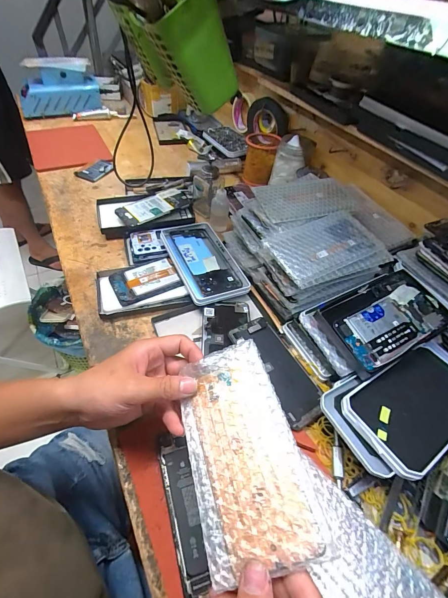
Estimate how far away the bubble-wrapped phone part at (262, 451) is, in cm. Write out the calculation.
Endpoints: (213, 352), (276, 577)
Real size ≈ 19.9 cm
Apparent size = sqrt((276 - 213)^2 + (577 - 352)^2) = 234 px
Focal length ≈ 300 px
Depth = focal length * real size / apparent size = 300 * 19.9 / 234 = 25.5 cm
